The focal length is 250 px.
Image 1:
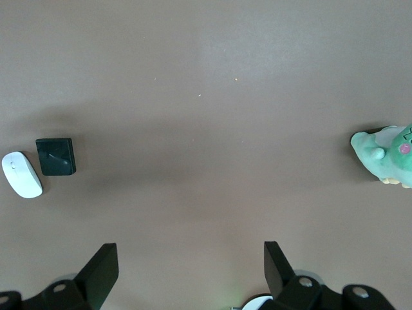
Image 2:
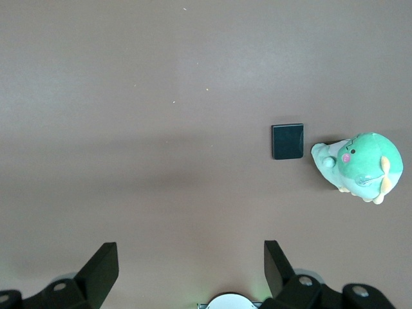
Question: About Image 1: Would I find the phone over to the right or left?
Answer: Left.

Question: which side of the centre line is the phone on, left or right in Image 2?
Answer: Right.

